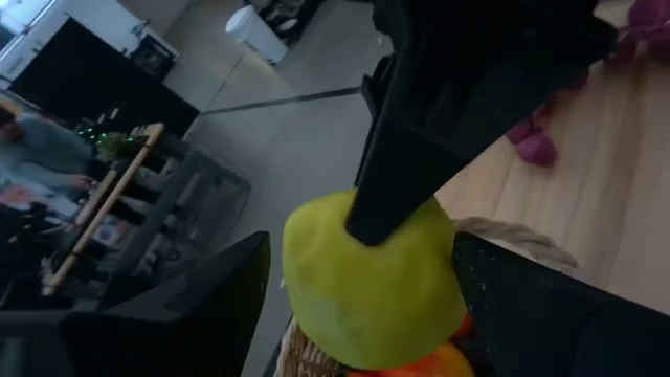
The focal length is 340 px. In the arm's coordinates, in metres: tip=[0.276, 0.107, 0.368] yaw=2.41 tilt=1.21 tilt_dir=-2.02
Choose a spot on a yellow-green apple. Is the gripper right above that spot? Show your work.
Yellow-green apple: at (365, 283)
Where the gripper would land: (382, 262)
Error right in the image ≈ -0.008 m
Error up in the image ≈ -0.005 m
Image right, in the arm's axes = (cos(yaw), sin(yaw)) = (cos(2.41), sin(2.41)) = (-0.744, 0.668)
Image up, in the arm's axes = (-sin(yaw), cos(yaw)) = (-0.668, -0.744)
Move = error right × image right + error up × image up = -0.008 × (-0.744, 0.668) + (-0.005) × (-0.668, -0.744) = (0.009, -0.002) m
New position = tip + move = (0.276, 0.107) + (0.009, -0.002) = (0.285, 0.105) m
Distance to move = √(0.009² + (-0.002)²) = 0.009 m
Lined up (within 0.02 m)? 0.009 < 0.02, so yes
